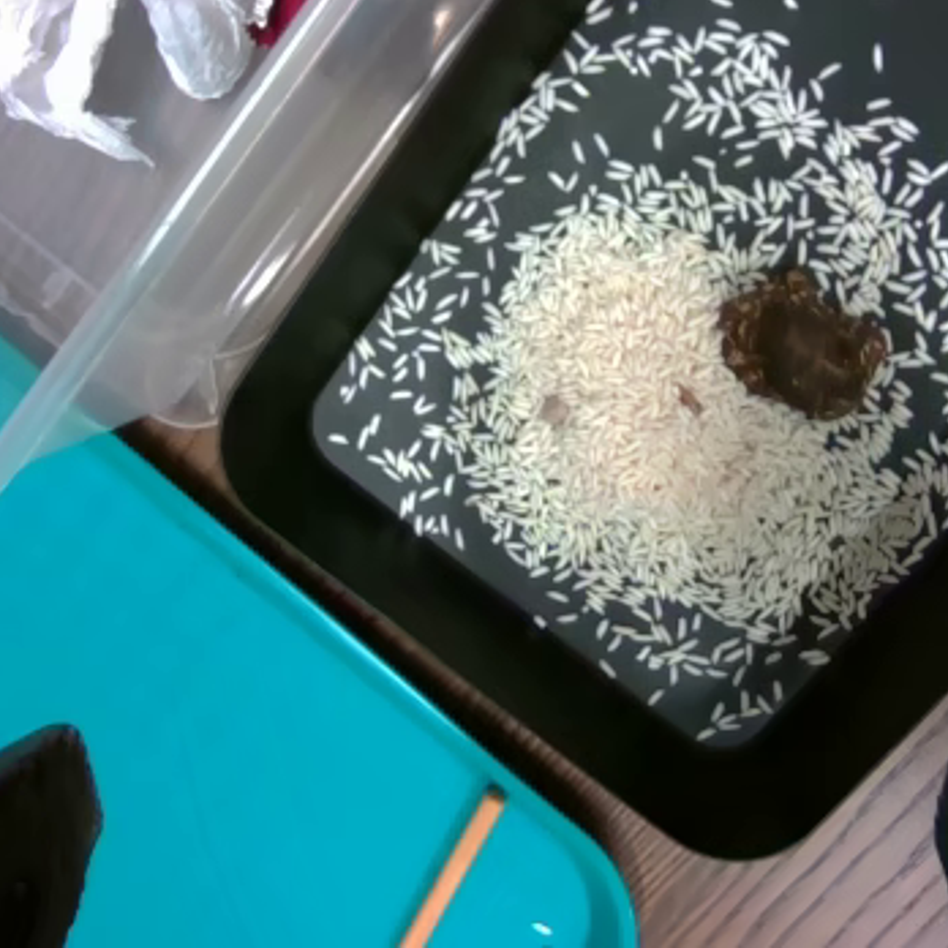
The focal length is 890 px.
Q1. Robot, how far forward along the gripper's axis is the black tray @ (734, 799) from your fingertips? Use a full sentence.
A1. Measured along the approach axis, the fingertips are short of the black tray @ (734, 799) by 122 mm.

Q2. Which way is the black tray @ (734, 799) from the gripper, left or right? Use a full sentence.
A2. Relative to the gripper, the black tray @ (734, 799) is on the right.

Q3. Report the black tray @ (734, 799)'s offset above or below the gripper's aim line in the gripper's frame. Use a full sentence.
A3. In the end effector frame, the vertical misalignment between the approach axis and the black tray @ (734, 799) is 129 mm down.

